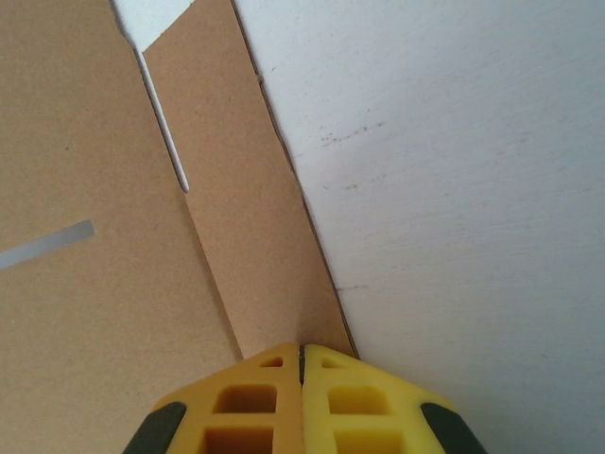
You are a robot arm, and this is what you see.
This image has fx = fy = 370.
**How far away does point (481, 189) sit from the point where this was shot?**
about 6.2 centimeters

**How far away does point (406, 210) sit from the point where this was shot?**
about 7.1 centimeters

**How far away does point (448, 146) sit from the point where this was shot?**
about 6.4 centimeters

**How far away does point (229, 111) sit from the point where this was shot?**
about 8.7 centimeters

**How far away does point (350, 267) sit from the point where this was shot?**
about 8.1 centimeters

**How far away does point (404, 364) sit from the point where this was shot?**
about 7.9 centimeters

